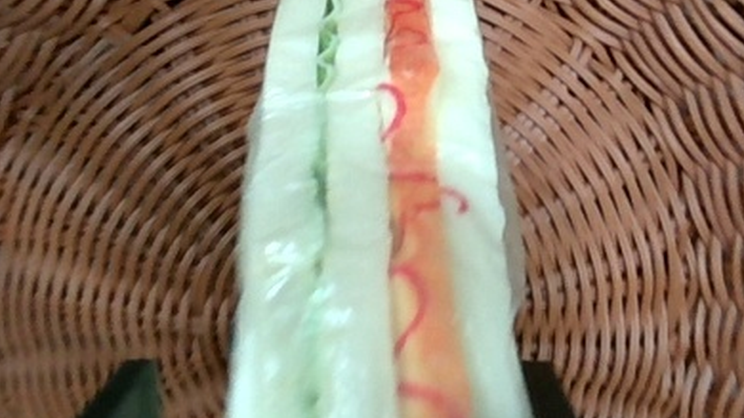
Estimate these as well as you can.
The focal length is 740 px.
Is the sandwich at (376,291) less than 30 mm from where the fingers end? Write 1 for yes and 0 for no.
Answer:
0
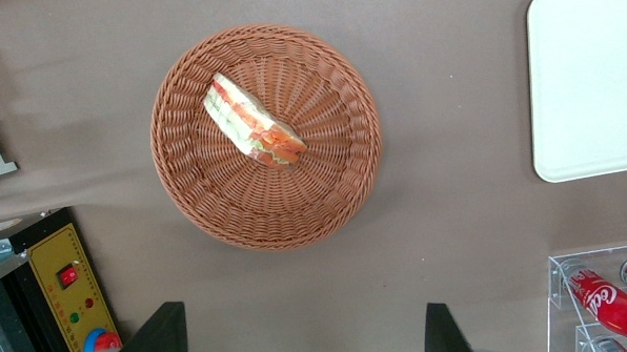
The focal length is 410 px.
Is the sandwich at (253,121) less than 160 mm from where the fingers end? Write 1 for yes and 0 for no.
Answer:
0
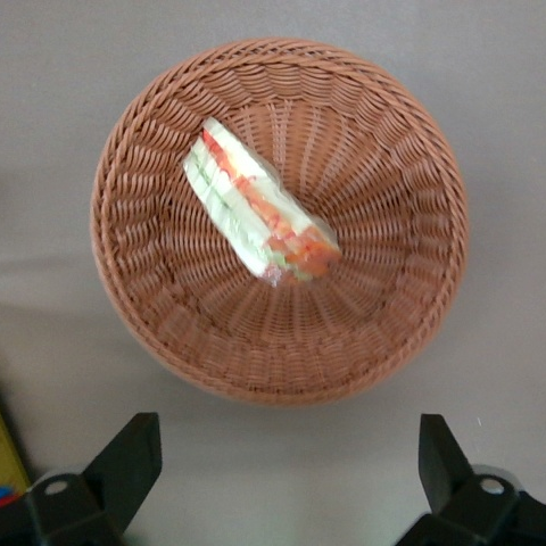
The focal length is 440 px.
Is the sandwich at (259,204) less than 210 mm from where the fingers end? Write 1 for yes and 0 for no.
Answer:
1
